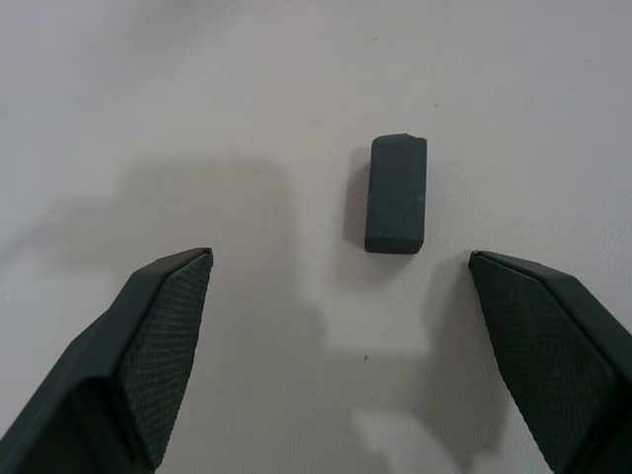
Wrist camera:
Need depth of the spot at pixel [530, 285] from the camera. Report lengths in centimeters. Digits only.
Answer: 7.4
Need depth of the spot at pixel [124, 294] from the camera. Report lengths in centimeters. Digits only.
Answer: 6.9
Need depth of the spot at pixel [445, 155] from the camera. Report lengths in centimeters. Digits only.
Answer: 11.2
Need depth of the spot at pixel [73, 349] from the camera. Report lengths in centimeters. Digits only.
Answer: 6.0
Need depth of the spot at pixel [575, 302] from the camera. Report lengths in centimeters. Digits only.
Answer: 6.7
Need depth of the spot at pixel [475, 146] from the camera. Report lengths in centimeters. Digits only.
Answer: 11.2
